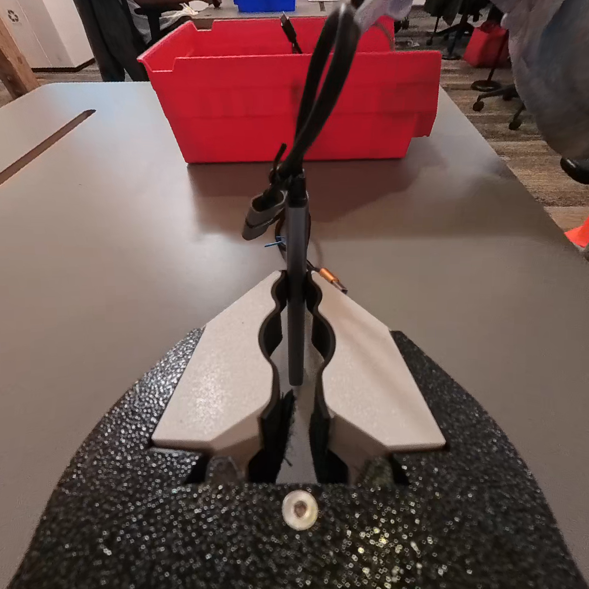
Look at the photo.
z offset point (60,25) from point (439,109)	2706 millimetres
point (352,45) camera distance	75 millimetres
depth of point (217,352)	86 millimetres
distance camera to point (516,42)	329 millimetres
